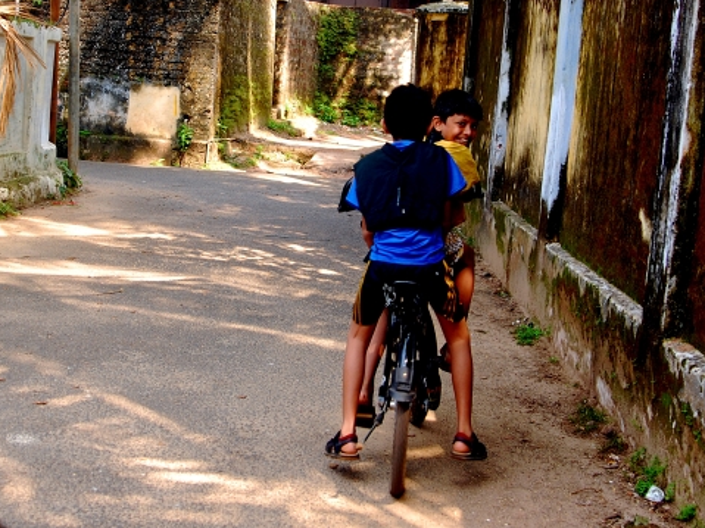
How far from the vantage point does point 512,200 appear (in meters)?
9.39

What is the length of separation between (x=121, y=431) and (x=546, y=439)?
1.95 meters

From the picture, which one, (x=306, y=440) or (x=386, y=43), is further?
(x=386, y=43)

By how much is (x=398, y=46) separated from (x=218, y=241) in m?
15.3

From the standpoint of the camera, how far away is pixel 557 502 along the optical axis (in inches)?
177

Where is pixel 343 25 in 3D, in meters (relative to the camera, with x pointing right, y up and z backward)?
(-0.20, 5.37, -25.04)

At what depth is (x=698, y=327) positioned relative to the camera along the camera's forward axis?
4517 mm

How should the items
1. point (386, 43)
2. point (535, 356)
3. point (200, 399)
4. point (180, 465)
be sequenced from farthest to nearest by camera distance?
1. point (386, 43)
2. point (535, 356)
3. point (200, 399)
4. point (180, 465)

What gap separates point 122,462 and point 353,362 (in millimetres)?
1037

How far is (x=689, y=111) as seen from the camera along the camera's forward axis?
459cm

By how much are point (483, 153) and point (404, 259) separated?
273 inches

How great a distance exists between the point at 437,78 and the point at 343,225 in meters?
4.15

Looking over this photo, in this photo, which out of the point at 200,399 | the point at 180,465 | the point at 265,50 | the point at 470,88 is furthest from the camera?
the point at 265,50

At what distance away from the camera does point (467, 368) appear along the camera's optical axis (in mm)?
4899

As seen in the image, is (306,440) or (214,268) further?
(214,268)

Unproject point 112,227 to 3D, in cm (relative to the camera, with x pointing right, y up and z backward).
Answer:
(-237, 36, -1091)

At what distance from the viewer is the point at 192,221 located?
460 inches

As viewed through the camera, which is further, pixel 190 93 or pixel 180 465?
pixel 190 93

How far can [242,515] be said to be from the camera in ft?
13.5

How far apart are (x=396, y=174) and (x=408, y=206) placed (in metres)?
0.14

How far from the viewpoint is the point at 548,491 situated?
4615 millimetres

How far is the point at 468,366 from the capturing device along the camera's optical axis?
16.1ft

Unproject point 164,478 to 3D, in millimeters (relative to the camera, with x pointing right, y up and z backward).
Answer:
(-740, -844, -4398)
